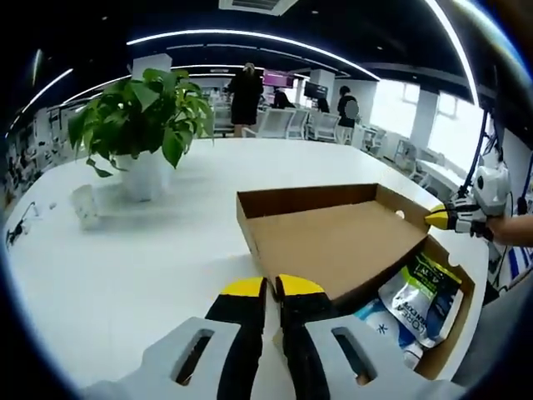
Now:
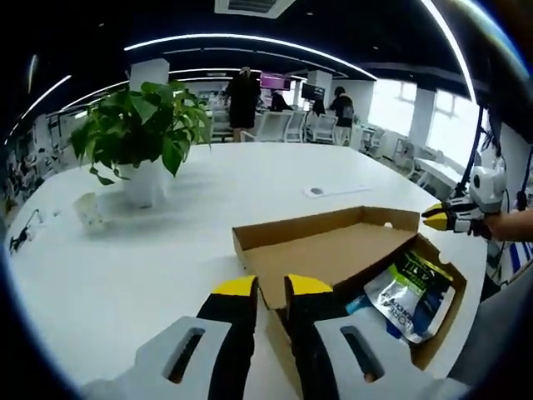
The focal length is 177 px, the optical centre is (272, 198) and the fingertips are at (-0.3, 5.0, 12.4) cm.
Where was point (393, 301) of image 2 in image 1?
[406, 305]
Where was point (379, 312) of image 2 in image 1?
[393, 317]
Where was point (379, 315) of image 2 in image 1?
[393, 319]
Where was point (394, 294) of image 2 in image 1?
[407, 297]
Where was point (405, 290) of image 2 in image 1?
[417, 293]
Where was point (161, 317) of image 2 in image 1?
[161, 319]
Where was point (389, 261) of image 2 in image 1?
[401, 263]
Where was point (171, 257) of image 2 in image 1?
[171, 255]
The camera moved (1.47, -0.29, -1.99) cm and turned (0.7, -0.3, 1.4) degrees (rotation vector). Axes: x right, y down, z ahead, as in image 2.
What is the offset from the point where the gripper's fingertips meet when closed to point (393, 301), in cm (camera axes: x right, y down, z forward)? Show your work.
Match in image 1: (406, 305)
Lens distortion: too large to triangulate
Depth ≈ 15.7 cm
Right of the camera ≈ 15.5 cm
Down from the camera ≈ 13.2 cm
Offset = (right, down, depth) - fingertips = (15.5, 13.2, 15.7) - (-0.3, 5.0, 12.4) = (15.8, 8.2, 3.3) cm
Would the fingertips close on that exact spot? no
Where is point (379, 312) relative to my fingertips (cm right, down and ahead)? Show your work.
Match in image 1: (393, 317)
Lens distortion: too large to triangulate
Depth ≈ 16.4 cm
Right of the camera ≈ 14.1 cm
Down from the camera ≈ 15.1 cm
Offset = (right, down, depth) - fingertips = (14.1, 15.1, 16.4) - (-0.3, 5.0, 12.4) = (14.4, 10.1, 4.0) cm
Would the fingertips close on that exact spot? no
